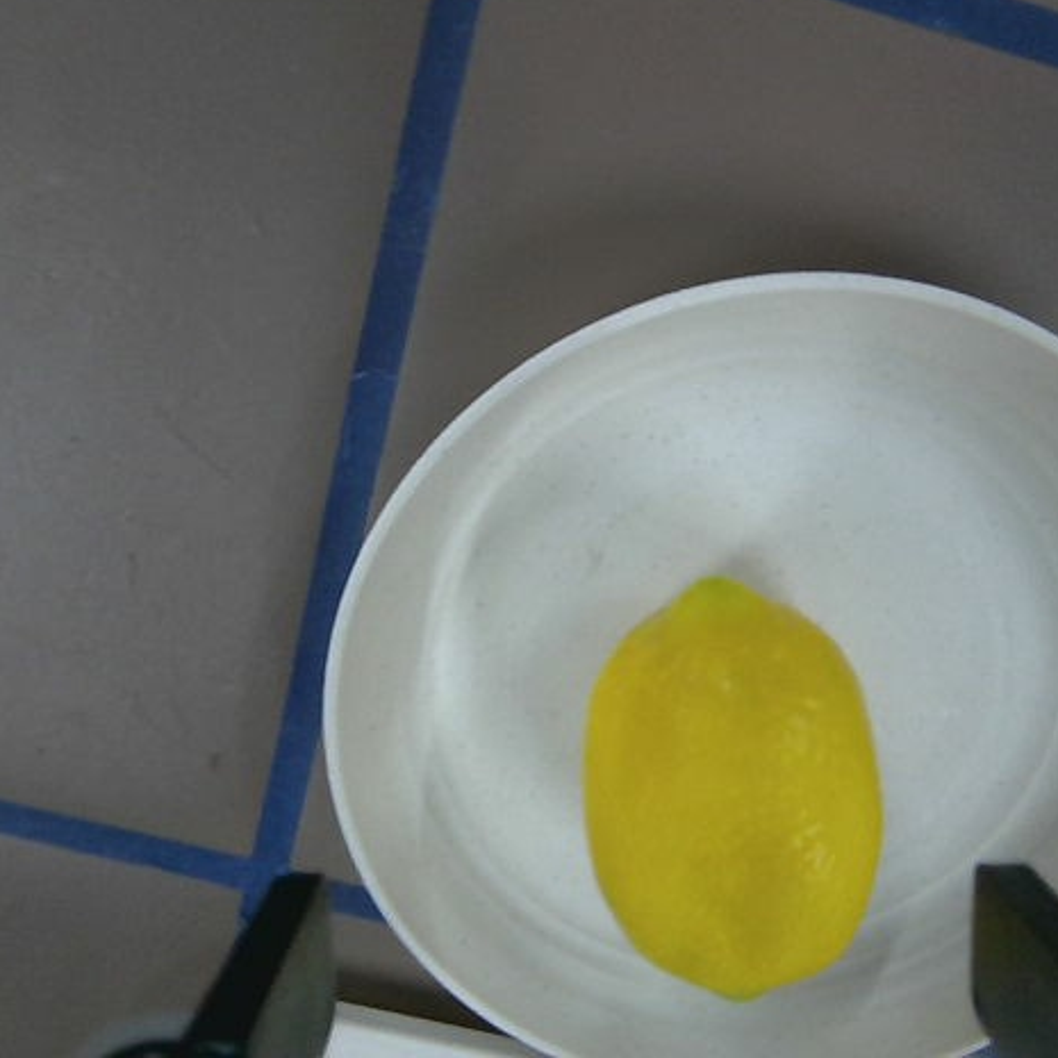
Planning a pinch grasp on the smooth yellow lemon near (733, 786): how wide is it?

about 58 mm

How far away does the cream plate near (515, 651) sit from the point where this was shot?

about 249 mm

